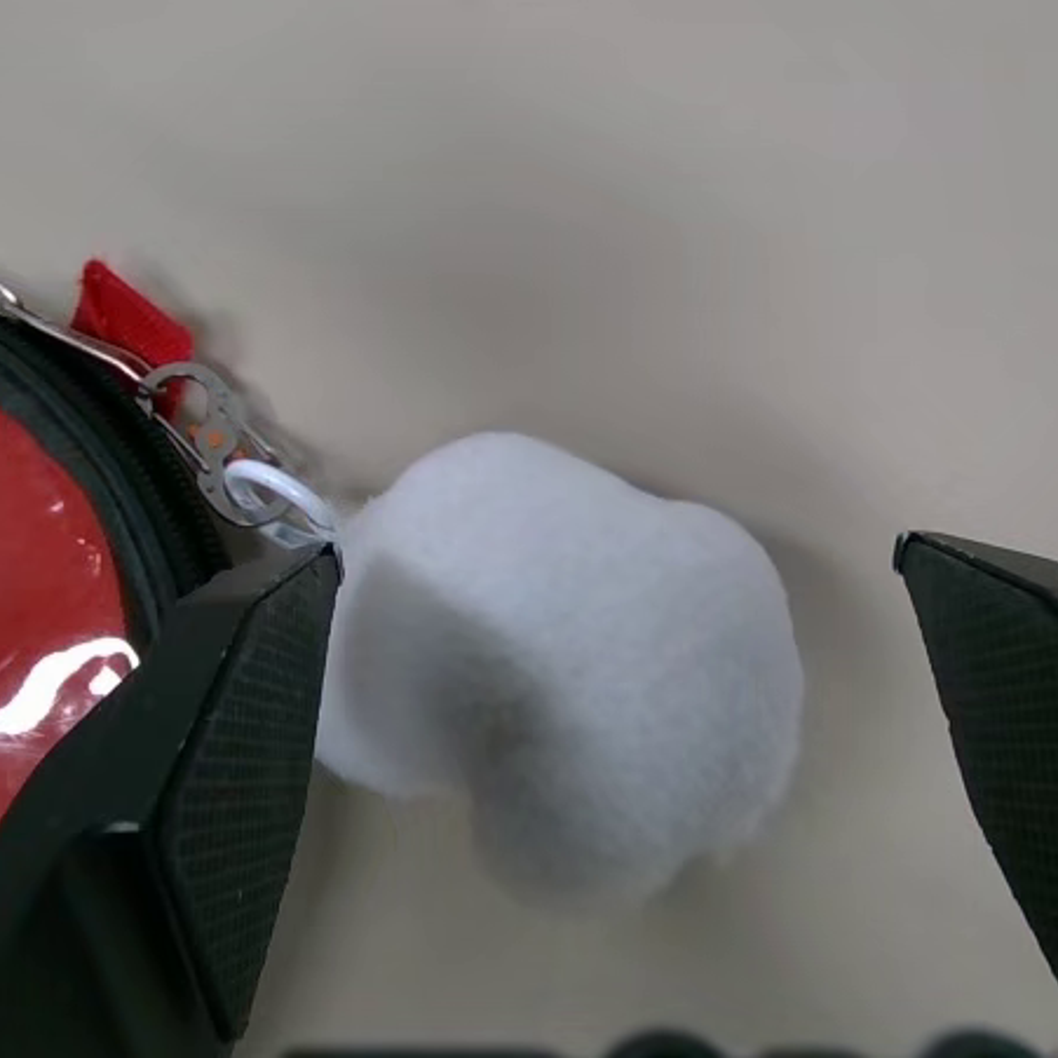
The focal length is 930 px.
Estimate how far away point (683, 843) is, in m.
0.106
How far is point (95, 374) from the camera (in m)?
0.146
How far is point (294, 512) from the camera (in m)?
0.142
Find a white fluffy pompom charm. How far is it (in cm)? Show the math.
Pixel: (561, 646)
Endpoints: (483, 858), (632, 485)
Span in the image = sqrt((632 - 483)**2 + (858 - 485)**2) = 402 px
Real span ~ 5.0 cm
Depth = focal length * real span / span in the image = 930 * 5.0 / 402 = 11.6 cm
